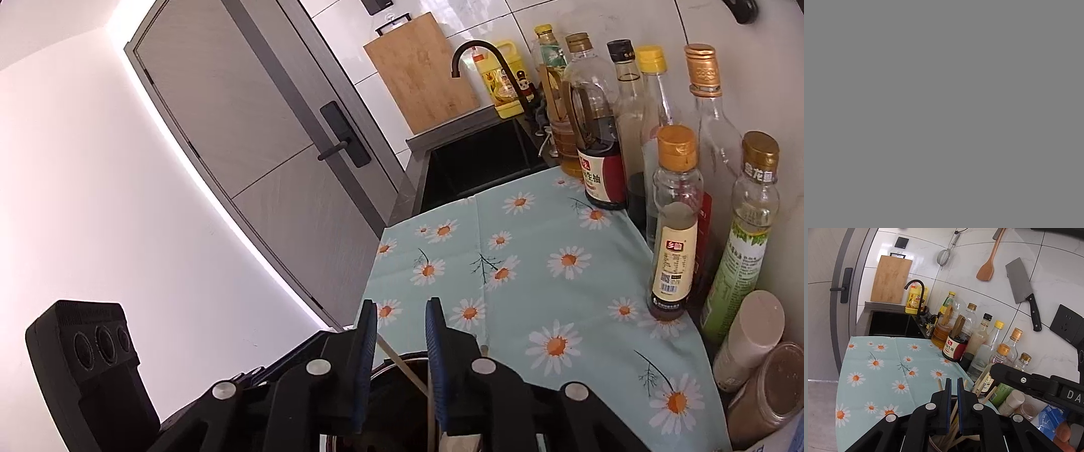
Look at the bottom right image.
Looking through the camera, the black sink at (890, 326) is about 94 centimeters away.
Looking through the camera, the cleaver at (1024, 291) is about 35 centimeters away.
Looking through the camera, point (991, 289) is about 50 centimeters away.
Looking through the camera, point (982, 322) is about 46 centimeters away.
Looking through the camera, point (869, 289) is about 80 centimeters away.
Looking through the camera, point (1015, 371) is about 11 centimeters away.
